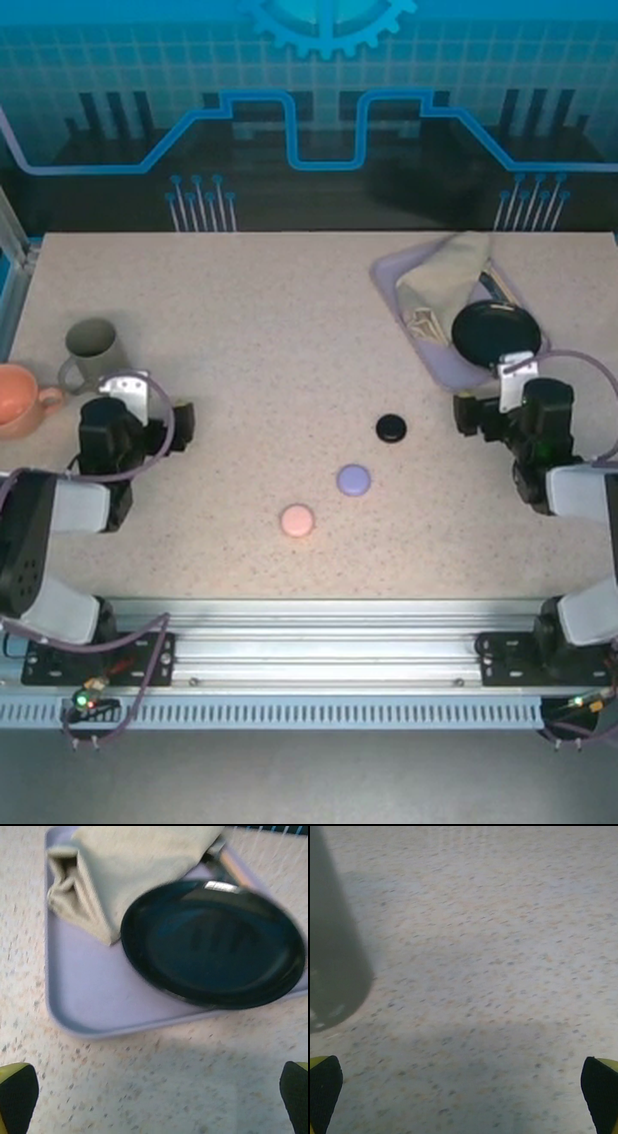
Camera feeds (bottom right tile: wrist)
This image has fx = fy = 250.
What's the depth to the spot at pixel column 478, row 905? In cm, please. 23.5cm.
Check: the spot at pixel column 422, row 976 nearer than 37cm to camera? Yes.
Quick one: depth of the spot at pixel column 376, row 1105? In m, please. 0.132m.
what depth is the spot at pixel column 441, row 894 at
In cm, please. 24.3cm.
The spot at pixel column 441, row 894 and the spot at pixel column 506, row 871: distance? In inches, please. 3.2in.
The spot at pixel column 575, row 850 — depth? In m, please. 0.306m.
